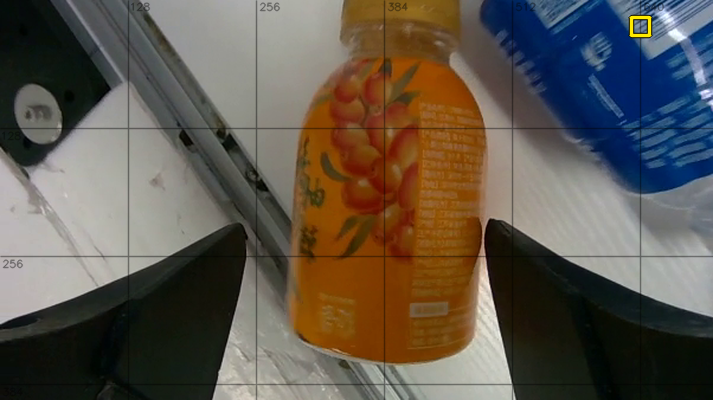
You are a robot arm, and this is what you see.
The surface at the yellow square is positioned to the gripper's right.
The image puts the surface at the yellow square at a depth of 105 mm.
